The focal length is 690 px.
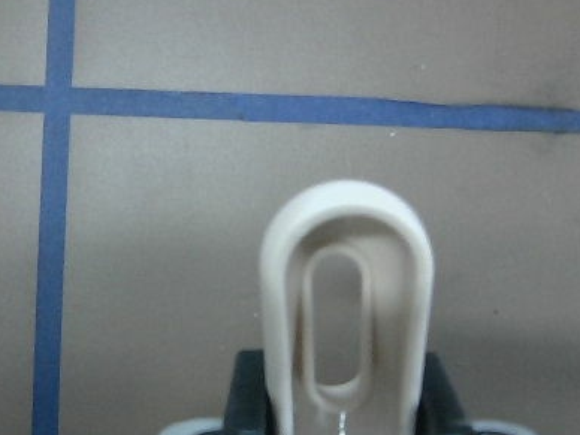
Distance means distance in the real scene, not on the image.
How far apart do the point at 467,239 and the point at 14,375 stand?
177 millimetres

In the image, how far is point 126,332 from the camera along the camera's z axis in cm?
25.8

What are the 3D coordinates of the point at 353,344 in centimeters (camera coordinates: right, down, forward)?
(2.4, 4.7, 25.5)

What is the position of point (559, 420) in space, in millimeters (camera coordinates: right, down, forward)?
(99, 74, 252)

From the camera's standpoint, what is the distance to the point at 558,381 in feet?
0.828

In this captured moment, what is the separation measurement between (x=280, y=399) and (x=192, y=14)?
0.174m

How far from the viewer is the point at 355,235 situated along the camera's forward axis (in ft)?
0.448

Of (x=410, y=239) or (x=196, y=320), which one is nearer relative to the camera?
(x=410, y=239)

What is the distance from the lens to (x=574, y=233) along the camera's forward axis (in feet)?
0.833

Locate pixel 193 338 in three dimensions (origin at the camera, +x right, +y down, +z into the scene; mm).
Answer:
(-36, 45, 257)

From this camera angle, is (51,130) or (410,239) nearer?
(410,239)

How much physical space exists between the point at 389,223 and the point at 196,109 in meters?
0.144

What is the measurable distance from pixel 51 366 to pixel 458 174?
0.168m

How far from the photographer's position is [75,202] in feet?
0.853

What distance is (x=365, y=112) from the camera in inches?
10.14

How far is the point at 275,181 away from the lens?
0.846 feet

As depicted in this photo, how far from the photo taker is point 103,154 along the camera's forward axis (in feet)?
0.853

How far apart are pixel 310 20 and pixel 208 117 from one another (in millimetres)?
52

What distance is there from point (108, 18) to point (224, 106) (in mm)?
56

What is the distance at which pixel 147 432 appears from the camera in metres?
0.257

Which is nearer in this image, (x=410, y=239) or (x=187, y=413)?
(x=410, y=239)
